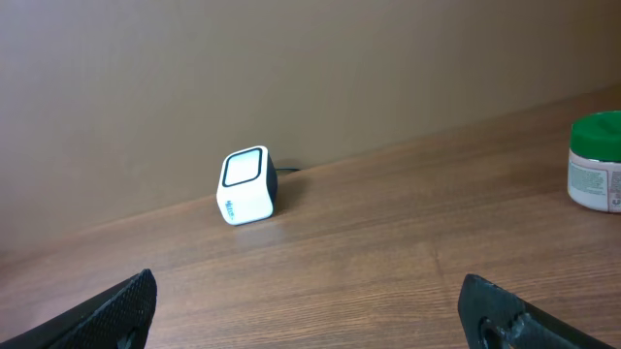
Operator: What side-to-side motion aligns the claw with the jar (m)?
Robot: 0.279 right
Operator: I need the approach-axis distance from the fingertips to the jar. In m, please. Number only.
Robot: 0.207
